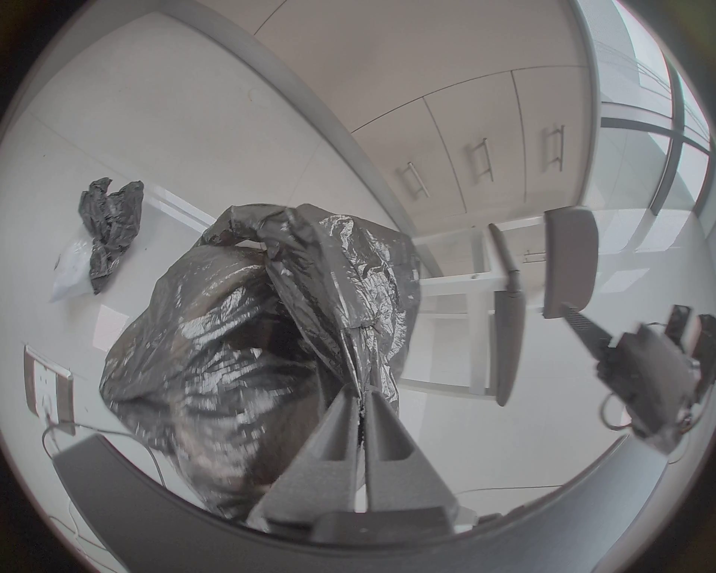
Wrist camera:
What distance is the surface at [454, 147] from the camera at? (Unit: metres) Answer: Around 0.434 m.
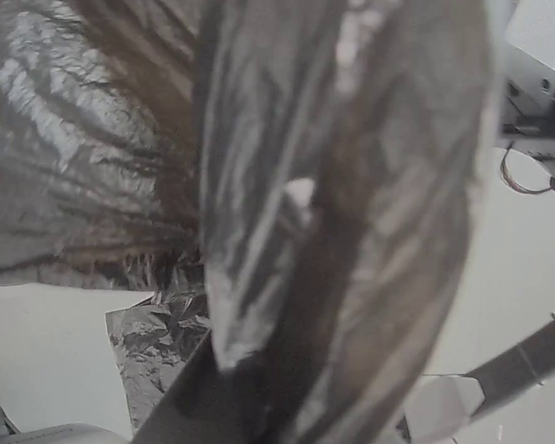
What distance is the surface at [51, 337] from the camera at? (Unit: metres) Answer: Around 0.525 m.
